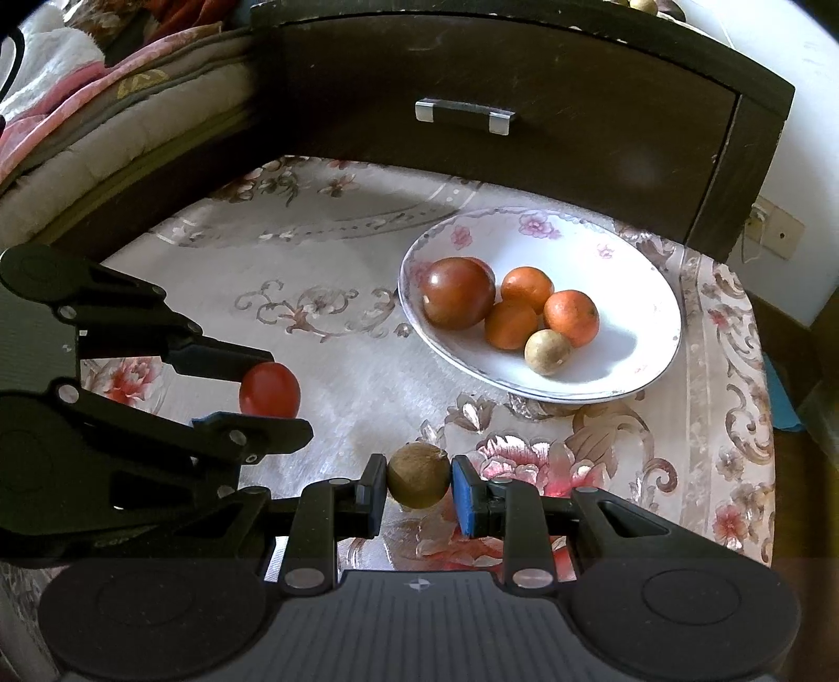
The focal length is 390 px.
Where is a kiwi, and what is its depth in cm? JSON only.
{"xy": [418, 467], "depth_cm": 13.8}
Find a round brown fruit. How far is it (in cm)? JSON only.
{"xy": [459, 292], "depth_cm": 20.6}
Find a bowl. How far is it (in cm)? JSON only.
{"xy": [636, 344], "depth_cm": 22.2}
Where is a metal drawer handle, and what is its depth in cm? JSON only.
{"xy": [467, 114], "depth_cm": 28.8}
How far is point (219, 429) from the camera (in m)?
0.122
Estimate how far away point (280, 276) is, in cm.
29.0
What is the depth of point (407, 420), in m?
0.211
